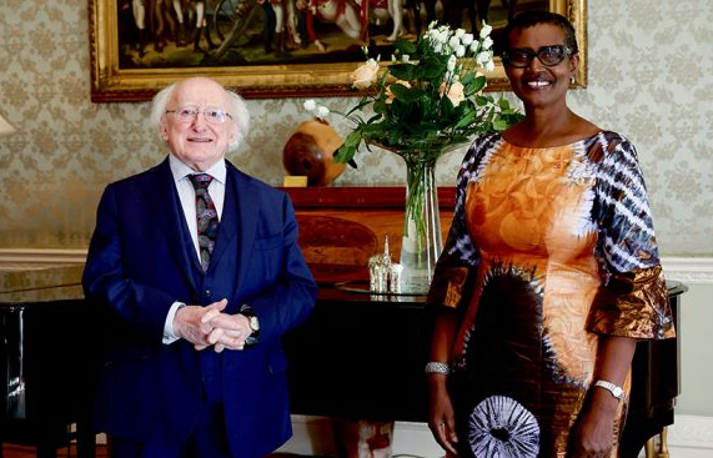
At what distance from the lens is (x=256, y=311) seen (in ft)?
8.37

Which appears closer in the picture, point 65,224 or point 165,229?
point 165,229

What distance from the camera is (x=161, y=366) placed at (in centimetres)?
256

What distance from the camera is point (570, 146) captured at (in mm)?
2018

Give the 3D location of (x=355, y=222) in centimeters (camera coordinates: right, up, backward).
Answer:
(0, 2, -413)

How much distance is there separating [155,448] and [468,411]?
33.1 inches

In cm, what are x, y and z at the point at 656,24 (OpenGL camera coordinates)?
(123, 84, -431)

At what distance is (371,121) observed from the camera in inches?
131

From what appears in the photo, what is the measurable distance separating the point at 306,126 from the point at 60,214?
153 cm

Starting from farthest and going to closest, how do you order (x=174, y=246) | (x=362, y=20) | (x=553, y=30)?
1. (x=362, y=20)
2. (x=174, y=246)
3. (x=553, y=30)

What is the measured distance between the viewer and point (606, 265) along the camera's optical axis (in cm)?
201

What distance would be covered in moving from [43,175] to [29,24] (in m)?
0.76

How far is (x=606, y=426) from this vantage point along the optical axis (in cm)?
195

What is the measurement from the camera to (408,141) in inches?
129

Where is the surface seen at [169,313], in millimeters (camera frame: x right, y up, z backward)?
(-437, -198, -2466)

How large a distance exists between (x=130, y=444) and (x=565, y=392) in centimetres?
112

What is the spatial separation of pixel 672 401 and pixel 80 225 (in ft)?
10.6

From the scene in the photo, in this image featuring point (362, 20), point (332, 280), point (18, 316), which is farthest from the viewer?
point (362, 20)

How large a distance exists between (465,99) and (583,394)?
1478mm

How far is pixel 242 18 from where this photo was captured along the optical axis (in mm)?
4894

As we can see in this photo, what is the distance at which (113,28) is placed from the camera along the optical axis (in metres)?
5.12

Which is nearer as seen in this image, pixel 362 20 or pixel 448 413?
pixel 448 413

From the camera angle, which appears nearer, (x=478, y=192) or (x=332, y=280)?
(x=478, y=192)
